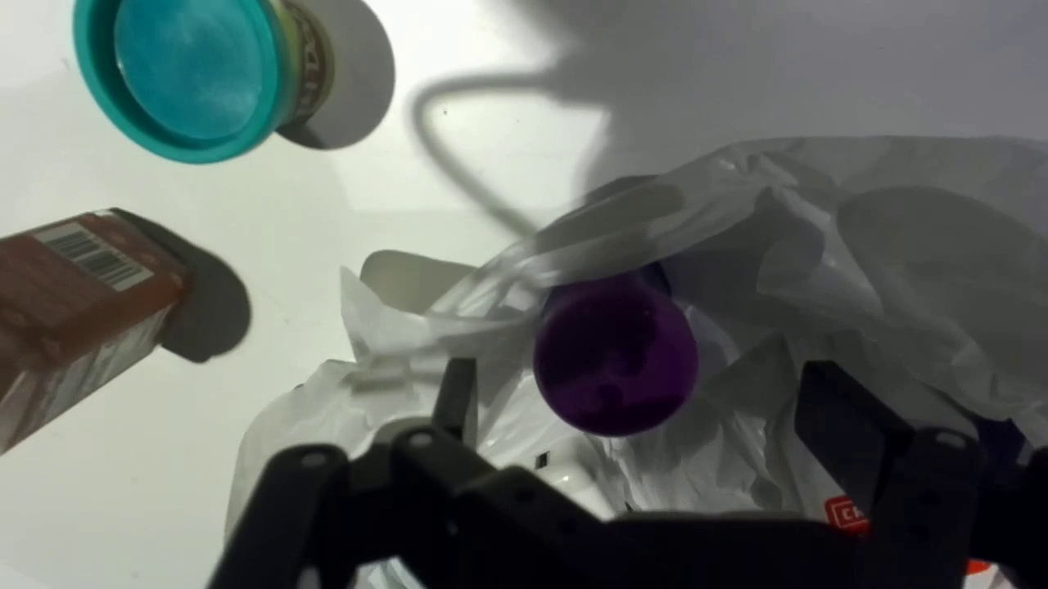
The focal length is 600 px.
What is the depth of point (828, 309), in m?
0.147
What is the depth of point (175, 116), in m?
0.153
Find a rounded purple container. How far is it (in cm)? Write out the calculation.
Position in the image: (615, 356)
Edge pixels: (535, 376), (694, 336)
Span in pixels = √((694 - 535)² + (376 - 336)²) = 164 px
Actual span ≈ 4.4 cm
Distance = focal length · actual span / span in pixels = 600 · 4.4 / 164 = 16.1 cm
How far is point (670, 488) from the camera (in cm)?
23.8
